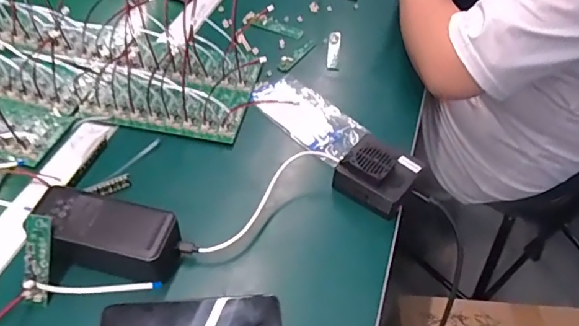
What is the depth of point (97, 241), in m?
0.43
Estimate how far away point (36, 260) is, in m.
0.42
